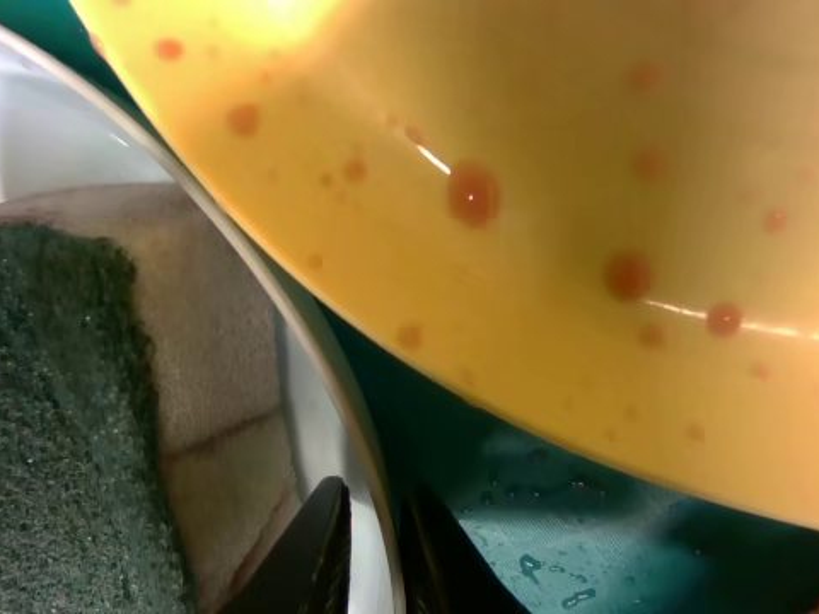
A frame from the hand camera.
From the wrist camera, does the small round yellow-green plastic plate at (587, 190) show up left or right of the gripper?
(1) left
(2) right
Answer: 2
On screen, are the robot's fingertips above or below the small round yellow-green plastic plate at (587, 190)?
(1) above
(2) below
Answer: 2
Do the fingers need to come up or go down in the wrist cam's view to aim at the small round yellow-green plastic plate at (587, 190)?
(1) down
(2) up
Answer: 2
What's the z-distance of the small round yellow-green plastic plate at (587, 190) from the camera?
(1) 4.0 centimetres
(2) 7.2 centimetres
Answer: 2
